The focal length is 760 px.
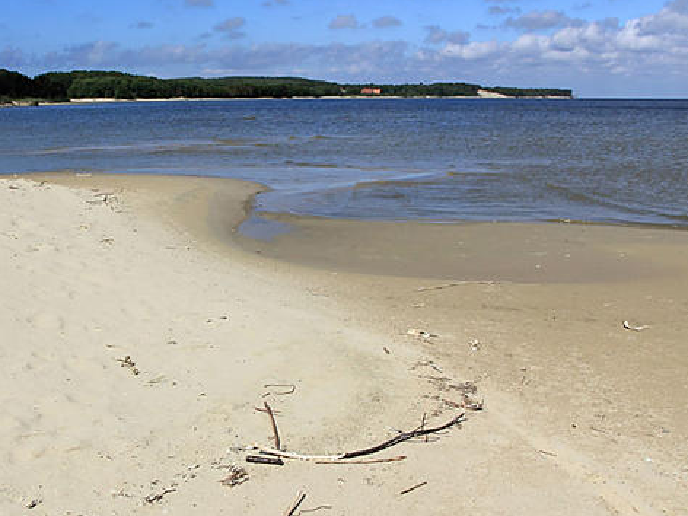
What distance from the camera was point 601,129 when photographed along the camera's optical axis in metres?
49.1

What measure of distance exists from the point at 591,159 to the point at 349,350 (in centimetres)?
2197

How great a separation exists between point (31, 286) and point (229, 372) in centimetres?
237

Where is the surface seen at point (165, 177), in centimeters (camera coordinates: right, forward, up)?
(-476, 1973, 216)

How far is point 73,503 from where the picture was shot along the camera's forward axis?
11.1ft

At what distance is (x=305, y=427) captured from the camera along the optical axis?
448 centimetres

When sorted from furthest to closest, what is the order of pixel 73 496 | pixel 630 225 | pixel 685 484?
1. pixel 630 225
2. pixel 685 484
3. pixel 73 496

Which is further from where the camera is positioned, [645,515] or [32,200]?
[32,200]

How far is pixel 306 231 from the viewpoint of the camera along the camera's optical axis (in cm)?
1232

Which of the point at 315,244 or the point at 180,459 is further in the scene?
the point at 315,244

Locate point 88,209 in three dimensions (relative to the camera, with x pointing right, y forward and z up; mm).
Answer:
(-4187, 11953, 803)

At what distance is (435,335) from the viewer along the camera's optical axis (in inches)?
266

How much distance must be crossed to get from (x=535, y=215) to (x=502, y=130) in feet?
109

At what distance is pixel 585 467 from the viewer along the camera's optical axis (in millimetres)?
4352

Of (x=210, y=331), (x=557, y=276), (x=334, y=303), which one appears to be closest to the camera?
(x=210, y=331)

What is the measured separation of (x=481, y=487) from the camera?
3972 mm

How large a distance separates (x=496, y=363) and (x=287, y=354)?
1.63m

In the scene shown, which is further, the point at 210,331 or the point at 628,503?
the point at 210,331

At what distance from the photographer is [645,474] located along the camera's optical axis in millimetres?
4329

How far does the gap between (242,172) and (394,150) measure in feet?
32.6

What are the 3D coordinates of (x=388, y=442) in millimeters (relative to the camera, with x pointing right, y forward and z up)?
(236, 4361, -1036)

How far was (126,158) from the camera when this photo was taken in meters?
26.2

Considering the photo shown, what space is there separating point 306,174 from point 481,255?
1149cm
